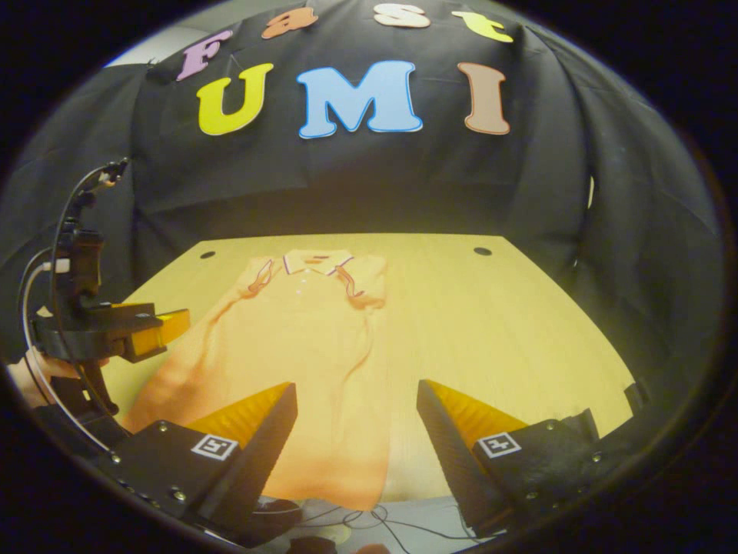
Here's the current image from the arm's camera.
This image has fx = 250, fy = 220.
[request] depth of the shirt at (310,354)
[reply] The depth is 0.338m.
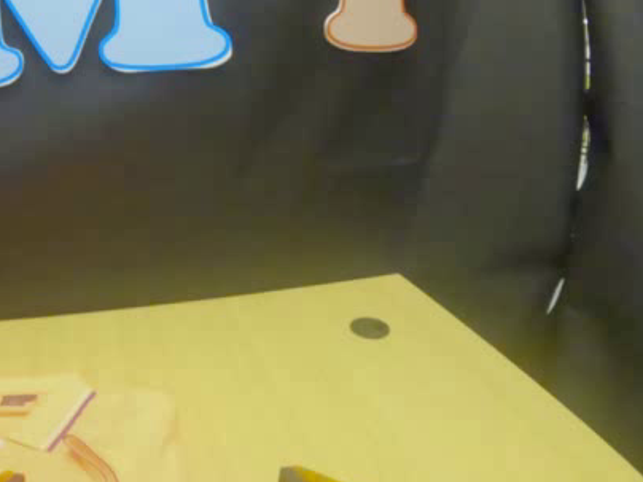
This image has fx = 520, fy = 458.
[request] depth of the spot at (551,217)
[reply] The depth is 0.802m.
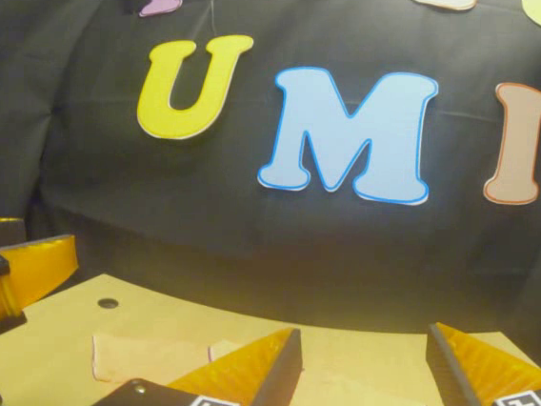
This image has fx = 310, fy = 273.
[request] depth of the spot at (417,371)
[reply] The depth is 0.464m.
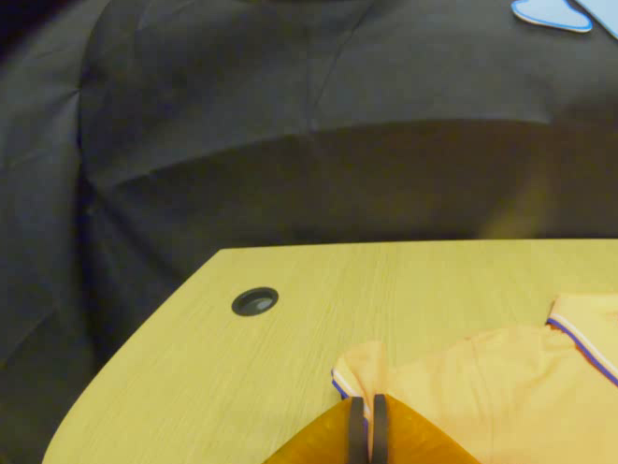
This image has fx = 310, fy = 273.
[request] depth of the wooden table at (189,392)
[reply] The depth is 0.212m.
